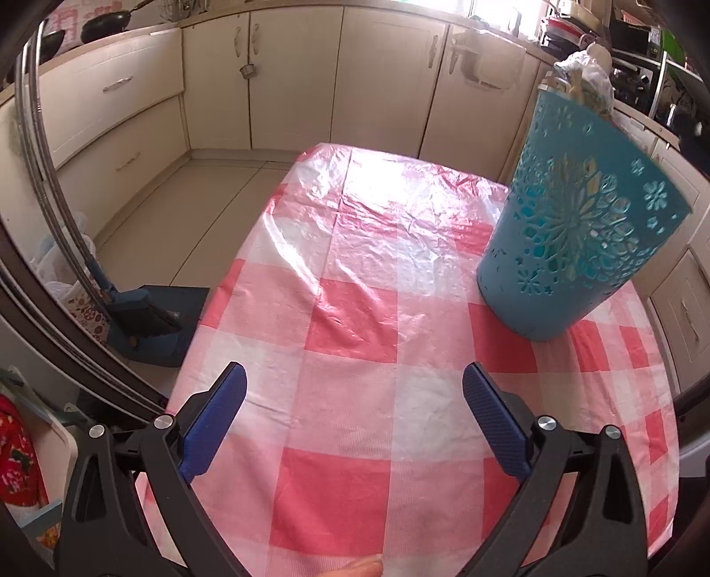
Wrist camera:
1. Depth of the surface at (319, 248) from the viewer? Measure in cm.
approx. 21cm
2. Depth of the surface at (424, 239) from the viewer? Measure in cm.
approx. 23cm
3. Depth of the surface at (248, 169) from the viewer? Measure in cm.
approx. 110cm
4. Depth of the surface at (327, 108) from the viewer? Measure in cm.
approx. 91cm
5. Depth of the surface at (415, 341) from the viewer? Measure in cm.
approx. 17cm
6. Depth of the surface at (542, 124) from the viewer? Measure in cm.
approx. 11cm
